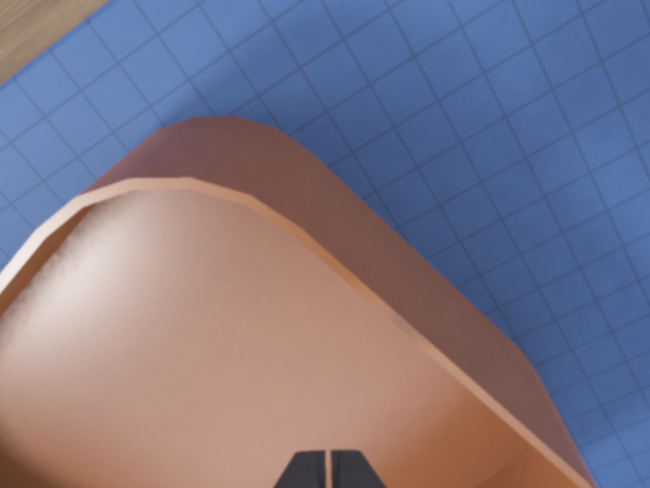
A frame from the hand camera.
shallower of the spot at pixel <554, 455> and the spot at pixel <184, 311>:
the spot at pixel <554, 455>
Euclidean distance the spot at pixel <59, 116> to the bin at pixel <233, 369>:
4.3 in
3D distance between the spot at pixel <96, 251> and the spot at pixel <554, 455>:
6.3 in
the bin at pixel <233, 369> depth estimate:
8.7 in
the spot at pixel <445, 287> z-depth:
7.8 in
